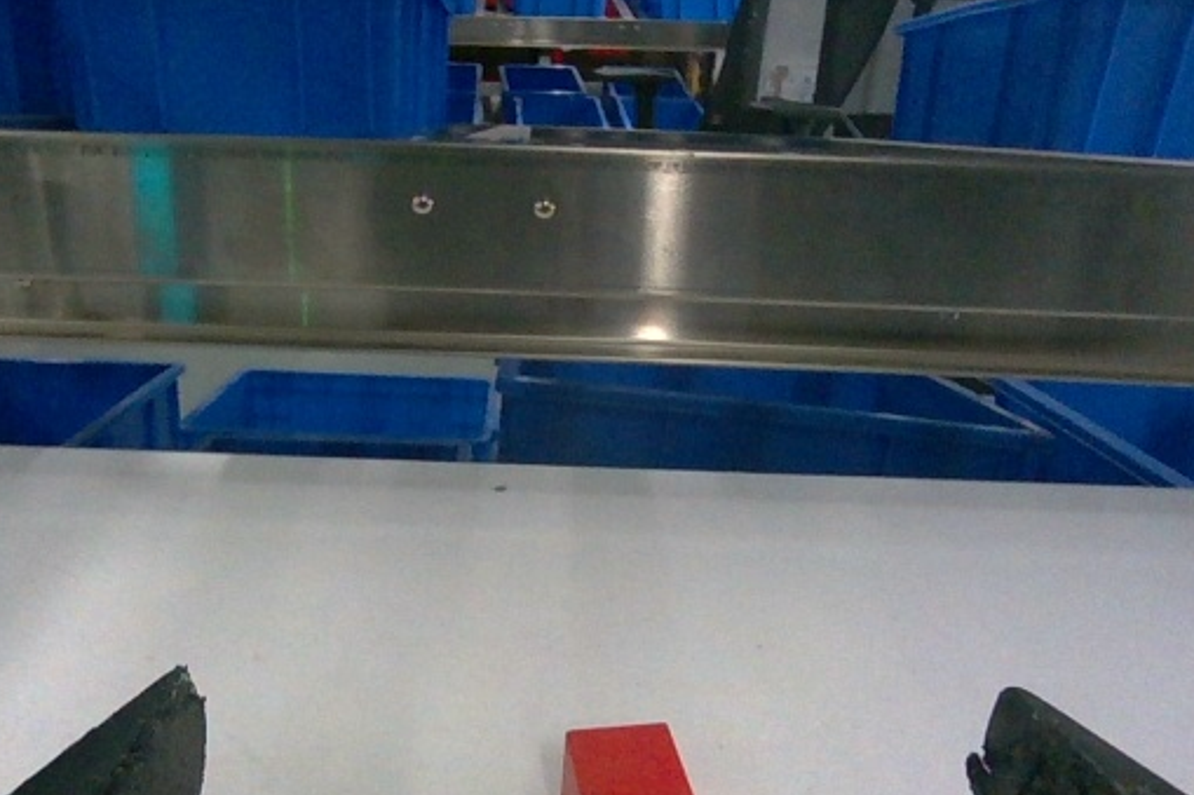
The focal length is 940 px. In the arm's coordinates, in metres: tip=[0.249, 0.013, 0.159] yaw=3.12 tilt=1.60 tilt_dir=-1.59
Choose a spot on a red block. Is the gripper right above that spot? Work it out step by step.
Red block: at (625, 791)
Going straight down, the gripper lands: below the picture
Gap right in the picture ≈ 0.028 m
Gap up in the picture ≈ 0.139 m
Picture right, in the arm's axes = (cos(yaw), sin(yaw)) = (cos(3.12), sin(3.12)) = (-1.000, 0.022)
Picture up, in the arm's axes = (-sin(yaw), cos(yaw)) = (-0.022, -1.000)
Move = gap right × picture right + gap up × picture up = 0.028 × (-1.000, 0.022) + 0.139 × (-0.022, -1.000) = (-0.031, -0.138) m
Goal = tip + move = (0.249, 0.013) + (-0.031, -0.138) = (0.218, -0.125) m
Distance to move = √((-0.031)² + (-0.138)²) = 0.141 m
Lined up (within 0.02 m)? 0.141 ≥ 0.02, so no
